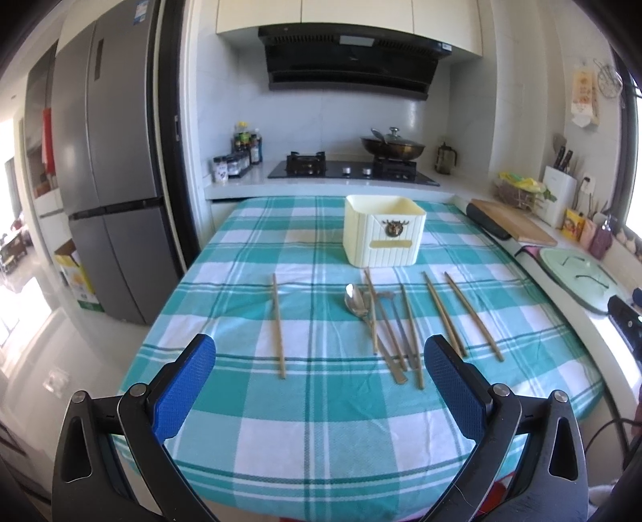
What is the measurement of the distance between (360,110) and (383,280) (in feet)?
3.804

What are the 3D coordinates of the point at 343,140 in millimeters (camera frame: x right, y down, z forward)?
(144, -722, 1302)

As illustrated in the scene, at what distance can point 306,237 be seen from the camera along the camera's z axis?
0.644 meters

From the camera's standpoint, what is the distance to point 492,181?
91.6 cm

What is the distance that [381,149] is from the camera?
995 millimetres

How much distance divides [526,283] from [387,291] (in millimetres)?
395

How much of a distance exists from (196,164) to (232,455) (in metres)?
0.900

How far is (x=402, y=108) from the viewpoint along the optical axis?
3.862ft

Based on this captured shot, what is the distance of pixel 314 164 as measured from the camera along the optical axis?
106.4 cm

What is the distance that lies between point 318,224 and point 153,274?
0.881m

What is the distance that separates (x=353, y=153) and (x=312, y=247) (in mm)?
991

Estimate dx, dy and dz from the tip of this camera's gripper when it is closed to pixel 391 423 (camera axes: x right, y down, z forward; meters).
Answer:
(0.087, 0.153, 0.113)

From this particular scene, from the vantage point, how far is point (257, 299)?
1.430 ft

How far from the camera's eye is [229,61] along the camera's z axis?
0.881 meters

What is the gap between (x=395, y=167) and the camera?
1.058m

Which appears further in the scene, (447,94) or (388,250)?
(447,94)

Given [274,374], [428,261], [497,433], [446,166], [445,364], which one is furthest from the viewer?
[446,166]

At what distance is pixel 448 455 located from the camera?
19.3cm

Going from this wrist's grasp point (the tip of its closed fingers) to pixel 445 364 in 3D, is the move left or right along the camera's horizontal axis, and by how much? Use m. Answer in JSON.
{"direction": "right", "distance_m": 0.051}

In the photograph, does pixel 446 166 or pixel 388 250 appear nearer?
pixel 388 250

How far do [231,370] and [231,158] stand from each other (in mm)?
908

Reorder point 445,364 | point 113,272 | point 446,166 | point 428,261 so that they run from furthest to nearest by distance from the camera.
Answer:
1. point 446,166
2. point 113,272
3. point 428,261
4. point 445,364

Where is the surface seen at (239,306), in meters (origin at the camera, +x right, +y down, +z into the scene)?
(-0.140, 0.071, 0.419)

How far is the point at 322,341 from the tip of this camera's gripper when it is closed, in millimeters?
243

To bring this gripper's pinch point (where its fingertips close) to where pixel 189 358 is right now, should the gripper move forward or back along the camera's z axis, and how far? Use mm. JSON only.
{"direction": "back", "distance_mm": 44}

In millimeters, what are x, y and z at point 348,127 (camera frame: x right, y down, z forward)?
(172, -794, 1256)
